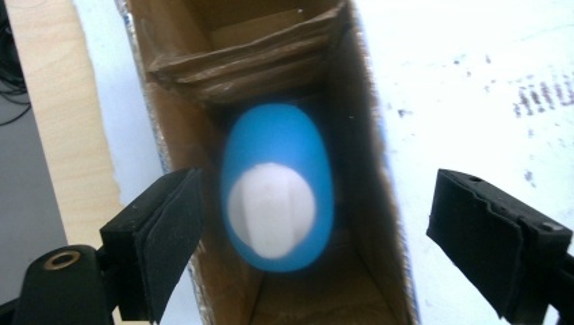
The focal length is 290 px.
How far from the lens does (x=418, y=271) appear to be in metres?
0.299

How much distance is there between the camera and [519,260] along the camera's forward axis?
64 millimetres

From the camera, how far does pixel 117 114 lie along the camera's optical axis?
1.035 feet

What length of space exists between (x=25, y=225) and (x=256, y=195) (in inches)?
50.92

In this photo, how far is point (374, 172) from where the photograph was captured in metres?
0.142

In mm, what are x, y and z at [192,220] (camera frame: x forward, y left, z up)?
(91, 29, -18)

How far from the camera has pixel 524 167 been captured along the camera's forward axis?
0.970 feet

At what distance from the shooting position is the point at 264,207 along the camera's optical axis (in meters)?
0.102

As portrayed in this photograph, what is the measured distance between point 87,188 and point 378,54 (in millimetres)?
348

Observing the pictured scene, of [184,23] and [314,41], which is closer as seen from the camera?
[314,41]

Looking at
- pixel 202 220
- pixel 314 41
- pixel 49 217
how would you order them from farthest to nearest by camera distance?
pixel 49 217
pixel 314 41
pixel 202 220

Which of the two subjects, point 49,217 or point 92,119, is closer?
point 92,119

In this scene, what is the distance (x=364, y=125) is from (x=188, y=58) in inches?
3.61

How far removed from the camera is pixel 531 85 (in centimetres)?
29.5

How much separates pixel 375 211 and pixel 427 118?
183 mm

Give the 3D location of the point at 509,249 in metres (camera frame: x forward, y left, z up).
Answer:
(0.066, -0.051, -0.020)

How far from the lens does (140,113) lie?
1.031ft
